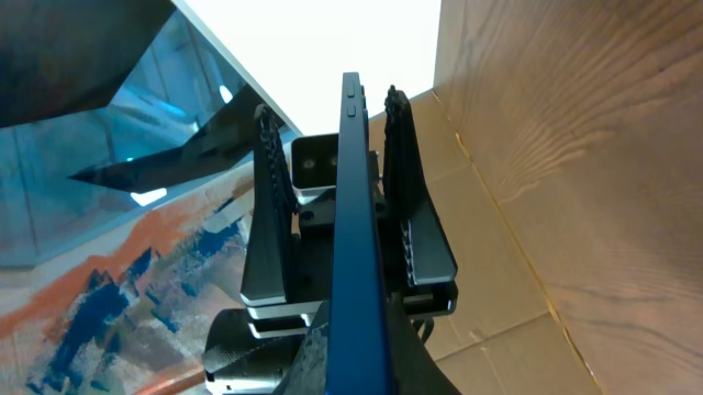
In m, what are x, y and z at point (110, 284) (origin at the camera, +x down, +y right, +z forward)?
(0.240, -0.638, 0.949)

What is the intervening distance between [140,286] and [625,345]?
1.054 metres

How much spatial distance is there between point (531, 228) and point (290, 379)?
73.9 centimetres

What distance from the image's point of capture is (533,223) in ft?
2.223

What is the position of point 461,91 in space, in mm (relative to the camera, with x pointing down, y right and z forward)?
(-210, 229, 718)

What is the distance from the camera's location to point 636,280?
0.432 meters

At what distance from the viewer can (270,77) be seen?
640mm

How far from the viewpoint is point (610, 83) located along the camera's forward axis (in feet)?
1.070

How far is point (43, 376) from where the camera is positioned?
0.929 m

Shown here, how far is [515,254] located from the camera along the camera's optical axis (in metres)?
0.826

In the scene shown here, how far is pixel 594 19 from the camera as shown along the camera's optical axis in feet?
1.011

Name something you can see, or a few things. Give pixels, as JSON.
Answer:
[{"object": "phone", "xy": [352, 219]}]

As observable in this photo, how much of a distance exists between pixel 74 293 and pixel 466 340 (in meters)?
1.027

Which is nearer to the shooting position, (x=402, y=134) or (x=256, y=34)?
(x=402, y=134)

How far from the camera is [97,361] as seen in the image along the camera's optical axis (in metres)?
0.923

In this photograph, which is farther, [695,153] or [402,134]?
[695,153]

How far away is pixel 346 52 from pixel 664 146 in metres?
0.494

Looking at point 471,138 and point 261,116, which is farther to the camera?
point 471,138
